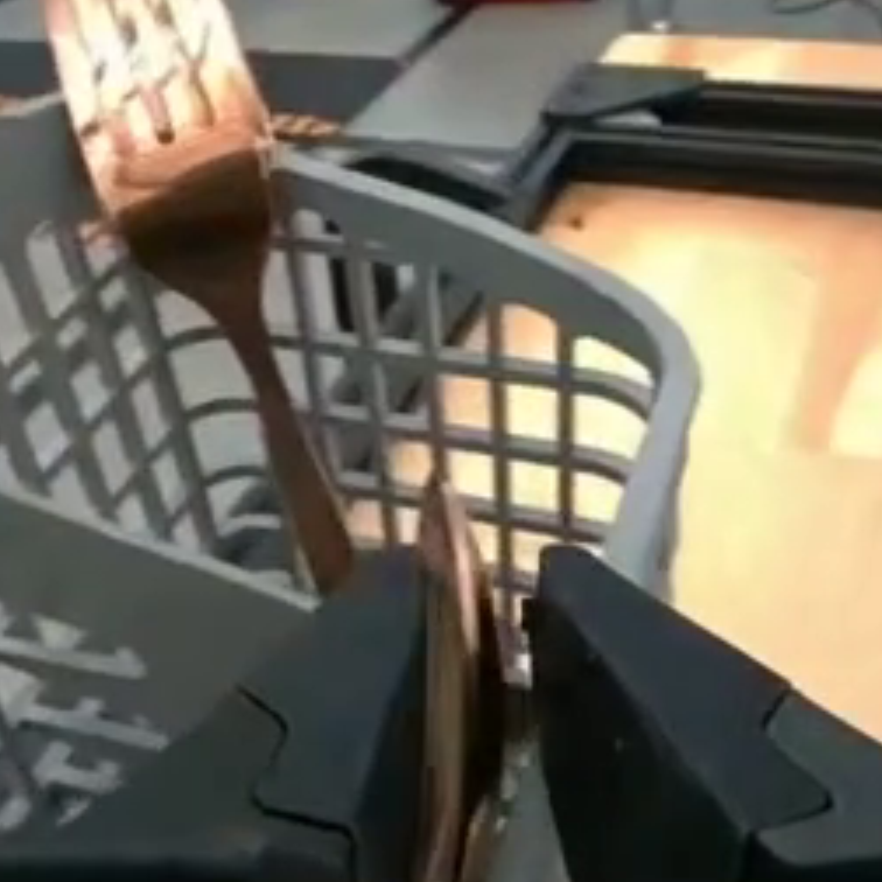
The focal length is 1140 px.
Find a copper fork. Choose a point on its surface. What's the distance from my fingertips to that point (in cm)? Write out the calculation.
Where the fingertips would meet: pixel (495, 598), depth ≈ 11.0 cm
Copper fork: pixel (159, 89), depth ≈ 15.3 cm
Forward = object depth − fingertip depth = 15.3 − 11.0 = 4.3 cm
Right of the fingertips ≈ -4.1 cm
Down from the fingertips ≈ -6.1 cm
Distance = √(forward² + right² + down²) = √(4.3² + (-4.1)² + (-6.1)²) = 8.5 cm
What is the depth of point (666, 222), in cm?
37.9
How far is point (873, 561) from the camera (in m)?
0.256
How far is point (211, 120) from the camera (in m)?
0.153
